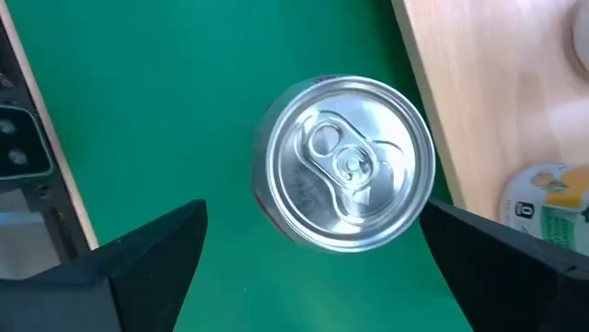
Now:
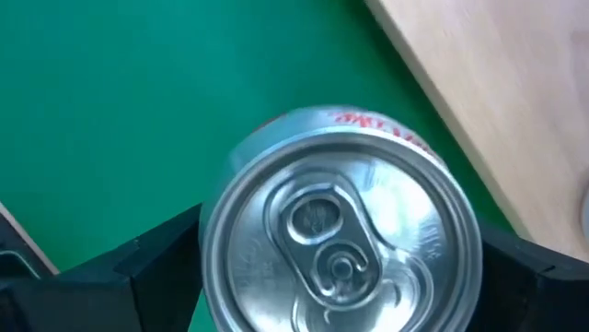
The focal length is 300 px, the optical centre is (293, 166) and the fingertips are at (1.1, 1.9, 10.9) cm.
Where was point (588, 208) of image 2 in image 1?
[506, 192]
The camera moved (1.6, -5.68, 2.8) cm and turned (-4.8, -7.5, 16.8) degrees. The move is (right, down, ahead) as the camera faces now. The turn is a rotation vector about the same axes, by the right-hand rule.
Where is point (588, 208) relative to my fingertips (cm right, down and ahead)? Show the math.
Same point in image 1: (506, 192)
Lens distortion: small
With the camera's turn undone = (506, 192) rotated by (4.8, 7.5, -16.8) degrees = (567, 92)
Shift in y = 92 - 208 = -116 px
Pixels from centre = 92 - 166 = -74 px
Depth = (focal length · move down - pixels from centre · move ahead) / shift = (300 · (-5.68) - (-74) · 2.8) / (-116) = (-1704 - (-207.2)) / (-116) = -1496.8 / (-116) = 12.9 cm
Right of the camera = (x - centre x) · depth / focal length = (588 - 293) · 12.9 / 300 = 12.7 cm
Down from the camera = (y - centre y) · depth / focal length = (208 - 166) · 12.9 / 300 = 1.8 cm
From the fingertips = (right, down, depth) - fingertips = (12.7, 1.8, 12.9) - (1.1, 1.9, 10.9) = (11.6, -0.1, 2.0) cm
If I closed now, would that point be between the fingertips? no
